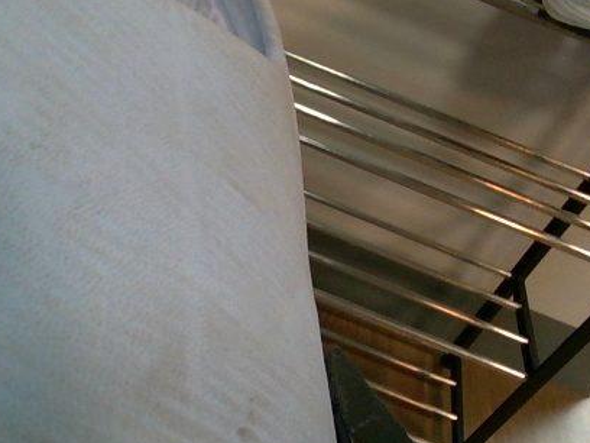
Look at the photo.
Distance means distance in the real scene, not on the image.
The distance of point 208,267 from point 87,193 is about 1.6 centimeters.
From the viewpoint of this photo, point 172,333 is 6.1 centimeters away.
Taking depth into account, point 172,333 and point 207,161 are 2.1 centimeters apart.
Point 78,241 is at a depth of 5.9 centimeters.
